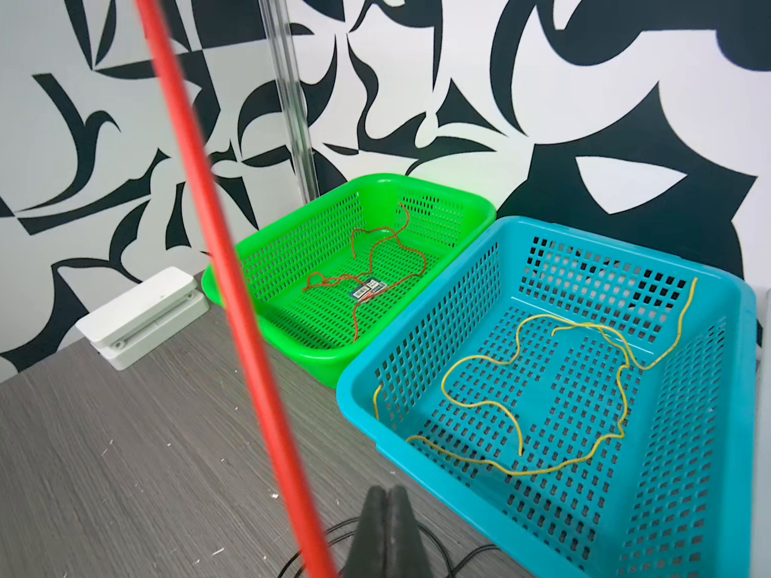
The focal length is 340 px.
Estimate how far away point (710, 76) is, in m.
0.337
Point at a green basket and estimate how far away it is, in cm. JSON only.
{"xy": [305, 244], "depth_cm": 53.0}
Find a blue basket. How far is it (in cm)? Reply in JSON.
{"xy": [630, 529], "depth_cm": 26.7}
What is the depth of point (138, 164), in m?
0.533
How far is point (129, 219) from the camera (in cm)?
54.7
